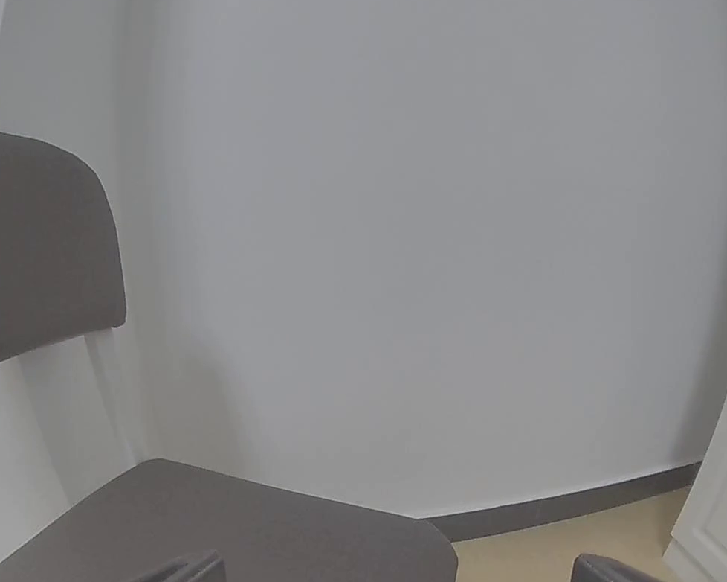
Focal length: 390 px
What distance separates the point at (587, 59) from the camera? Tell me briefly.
The camera depth at the point at (587, 59) is 0.597 m.
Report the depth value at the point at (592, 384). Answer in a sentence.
Relative to the camera, the point at (592, 384) sits at a depth of 0.713 m.
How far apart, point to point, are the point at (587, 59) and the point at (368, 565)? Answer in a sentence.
The point at (587, 59) and the point at (368, 565) sit about 0.837 m from each other.
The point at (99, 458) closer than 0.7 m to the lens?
Yes
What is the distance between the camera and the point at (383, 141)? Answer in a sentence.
Relative to the camera, the point at (383, 141) sits at a depth of 0.593 m.
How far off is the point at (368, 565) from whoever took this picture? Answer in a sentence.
The range from the camera to the point at (368, 565) is 0.248 m.
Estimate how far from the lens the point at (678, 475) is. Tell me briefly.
The point at (678, 475) sits 0.803 m from the camera.
